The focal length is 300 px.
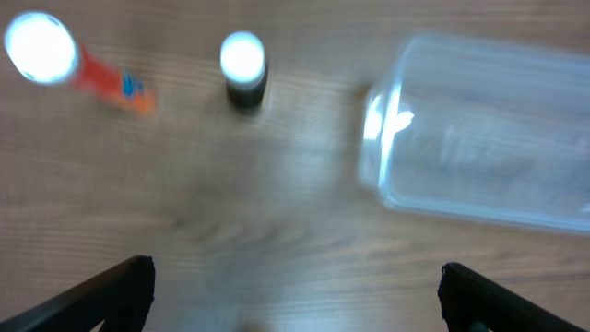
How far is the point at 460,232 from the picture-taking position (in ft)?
1.073

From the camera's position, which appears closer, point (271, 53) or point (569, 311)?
point (271, 53)

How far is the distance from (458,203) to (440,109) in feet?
0.343

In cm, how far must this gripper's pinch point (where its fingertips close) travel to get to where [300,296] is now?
24.2

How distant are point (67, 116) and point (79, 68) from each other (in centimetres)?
15.2

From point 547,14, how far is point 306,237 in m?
0.362

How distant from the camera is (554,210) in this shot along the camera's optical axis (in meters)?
0.335

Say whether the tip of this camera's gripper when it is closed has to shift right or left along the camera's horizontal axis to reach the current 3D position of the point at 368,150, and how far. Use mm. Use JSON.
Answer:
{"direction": "right", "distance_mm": 77}

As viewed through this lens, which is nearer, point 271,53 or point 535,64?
point 271,53

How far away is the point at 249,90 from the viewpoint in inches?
8.76

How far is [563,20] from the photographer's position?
33.1cm

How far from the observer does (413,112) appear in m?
0.319

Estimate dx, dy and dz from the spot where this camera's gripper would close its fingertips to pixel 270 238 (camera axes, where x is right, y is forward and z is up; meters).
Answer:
(-0.026, 0.215, -0.040)

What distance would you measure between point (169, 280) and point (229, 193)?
10.8 cm

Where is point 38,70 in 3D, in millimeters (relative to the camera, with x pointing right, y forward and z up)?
(-143, 164, 53)

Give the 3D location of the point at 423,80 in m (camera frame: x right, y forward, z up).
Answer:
(0.136, 0.320, 0.092)

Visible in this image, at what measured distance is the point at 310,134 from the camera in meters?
0.311

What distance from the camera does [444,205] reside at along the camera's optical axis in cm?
32.5

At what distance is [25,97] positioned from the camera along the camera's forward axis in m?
0.289

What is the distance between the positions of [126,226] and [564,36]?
1.687ft

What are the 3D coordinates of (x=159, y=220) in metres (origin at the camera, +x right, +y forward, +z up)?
(-0.138, 0.301, -0.054)

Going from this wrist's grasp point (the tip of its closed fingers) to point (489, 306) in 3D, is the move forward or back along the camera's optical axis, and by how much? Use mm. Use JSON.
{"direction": "back", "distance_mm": 24}

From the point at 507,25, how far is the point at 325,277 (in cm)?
33.9

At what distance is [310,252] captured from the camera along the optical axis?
31.4 cm

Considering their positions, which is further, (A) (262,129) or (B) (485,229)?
(B) (485,229)
